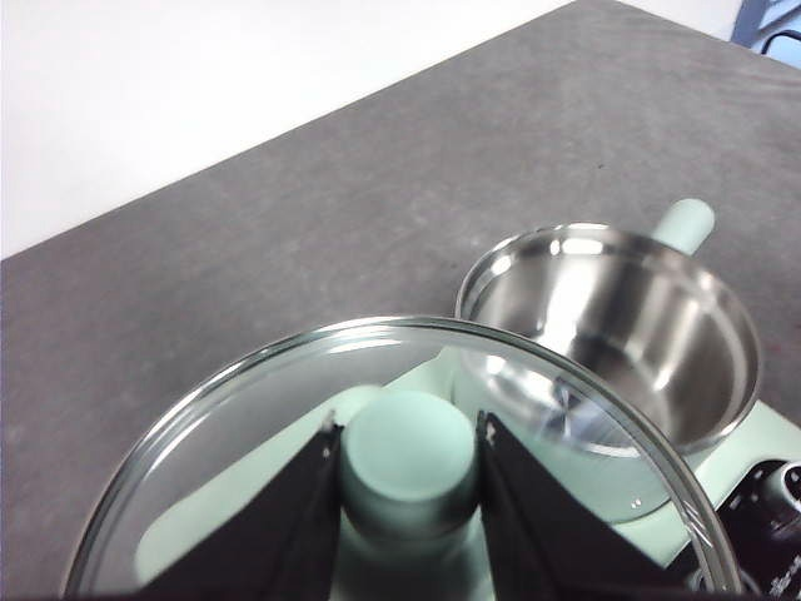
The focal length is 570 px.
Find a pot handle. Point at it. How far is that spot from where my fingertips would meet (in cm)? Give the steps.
Where the fingertips would meet: pixel (414, 437), depth ≈ 12.3 cm
Pot handle: pixel (685, 226), depth ≈ 38.6 cm
Forward = object depth - fingertip depth = 38.6 - 12.3 = 26.3 cm
Right of the fingertips ≈ 18.5 cm
Down from the fingertips ≈ -8.0 cm
Total distance = √(forward² + right² + down²) = √(26.3² + 18.5² + (-8.0)²) = 33.1 cm
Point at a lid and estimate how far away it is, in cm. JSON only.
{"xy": [229, 437], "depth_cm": 15.9}
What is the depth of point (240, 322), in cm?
48.7
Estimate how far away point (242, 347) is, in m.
0.470
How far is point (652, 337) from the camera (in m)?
0.360
